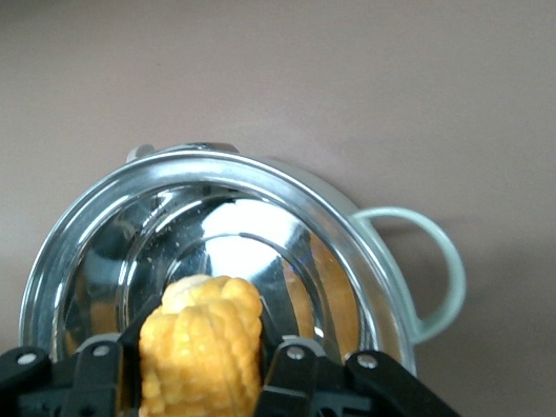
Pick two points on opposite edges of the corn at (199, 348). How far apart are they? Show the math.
Physical size ≈ 3.8 cm
Opposite edges: (139, 348), (261, 348)
Size in pixels = 261 − 139 = 122 px
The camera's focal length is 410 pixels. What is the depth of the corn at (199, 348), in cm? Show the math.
Distance = focal length × physical size / size in pixels = 410 × 3.8 / 122 = 12.8 cm
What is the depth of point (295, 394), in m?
0.093
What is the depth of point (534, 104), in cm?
30.3
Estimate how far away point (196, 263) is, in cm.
32.2
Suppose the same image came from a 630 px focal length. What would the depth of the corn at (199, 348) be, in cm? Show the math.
Distance = focal length × physical size / size in pixels = 630 × 3.8 / 122 = 19.6 cm
